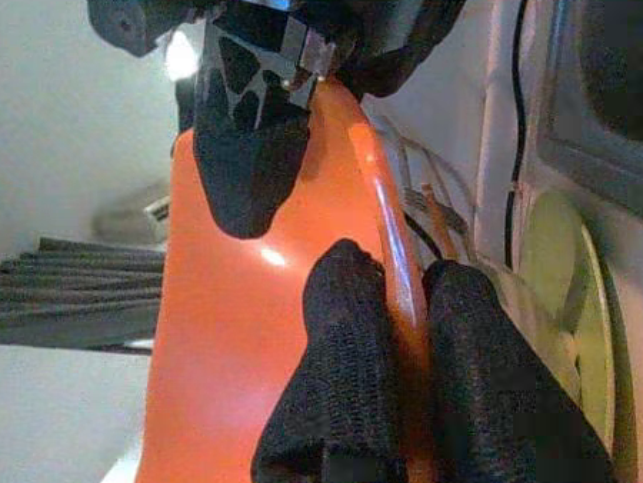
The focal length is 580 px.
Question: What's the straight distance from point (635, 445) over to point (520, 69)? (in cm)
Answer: 34.7

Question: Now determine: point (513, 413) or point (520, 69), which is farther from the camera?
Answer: point (520, 69)

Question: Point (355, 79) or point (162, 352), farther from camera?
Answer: point (162, 352)

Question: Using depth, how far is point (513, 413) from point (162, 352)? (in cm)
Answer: 21.1

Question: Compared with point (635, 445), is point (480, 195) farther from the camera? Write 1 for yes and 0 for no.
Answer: 1

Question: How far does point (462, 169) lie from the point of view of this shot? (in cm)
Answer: 54.2

